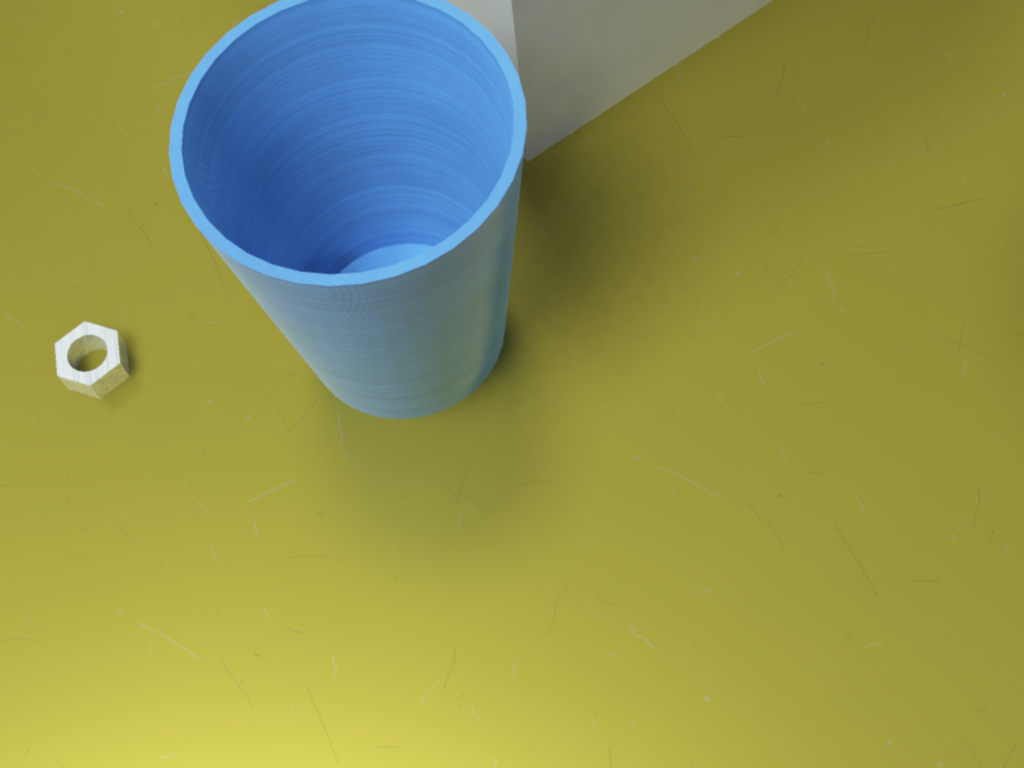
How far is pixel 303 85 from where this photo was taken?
0.403 m

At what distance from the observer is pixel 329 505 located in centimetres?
43.9

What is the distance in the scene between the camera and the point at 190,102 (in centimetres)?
37.0

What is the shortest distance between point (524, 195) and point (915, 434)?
0.469ft

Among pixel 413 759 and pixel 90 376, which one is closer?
pixel 413 759

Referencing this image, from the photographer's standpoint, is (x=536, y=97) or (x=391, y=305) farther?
(x=536, y=97)

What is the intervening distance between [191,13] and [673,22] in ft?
0.555

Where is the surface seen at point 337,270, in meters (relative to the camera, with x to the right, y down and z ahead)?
(-0.054, -0.035, 0.465)

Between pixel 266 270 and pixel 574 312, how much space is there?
13.6 cm

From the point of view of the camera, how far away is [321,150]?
0.424 m

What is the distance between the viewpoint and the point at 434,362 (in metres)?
0.408

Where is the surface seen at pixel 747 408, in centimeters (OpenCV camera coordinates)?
(7.0, 0.7, 44.3)

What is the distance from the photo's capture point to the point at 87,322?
45.9 cm

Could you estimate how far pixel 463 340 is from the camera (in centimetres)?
40.6

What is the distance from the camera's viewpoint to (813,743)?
15.80 inches

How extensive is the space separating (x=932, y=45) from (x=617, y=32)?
0.366ft

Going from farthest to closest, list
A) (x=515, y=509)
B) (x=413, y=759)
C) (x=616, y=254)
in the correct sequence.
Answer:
1. (x=616, y=254)
2. (x=515, y=509)
3. (x=413, y=759)
